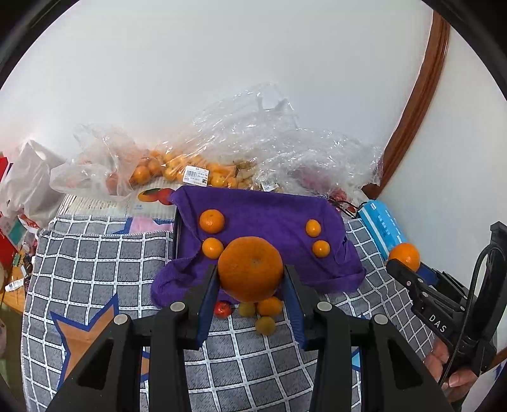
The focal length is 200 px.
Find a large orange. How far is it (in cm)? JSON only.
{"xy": [250, 266], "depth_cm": 10.4}
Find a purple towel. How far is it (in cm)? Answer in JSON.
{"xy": [277, 218], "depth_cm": 39.4}
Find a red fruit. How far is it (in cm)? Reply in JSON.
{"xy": [164, 193], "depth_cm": 36.6}
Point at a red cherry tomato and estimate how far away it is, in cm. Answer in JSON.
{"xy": [222, 311], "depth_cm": 23.0}
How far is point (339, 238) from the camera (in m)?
0.368
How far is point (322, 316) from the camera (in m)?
0.071
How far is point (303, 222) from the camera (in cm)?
40.6
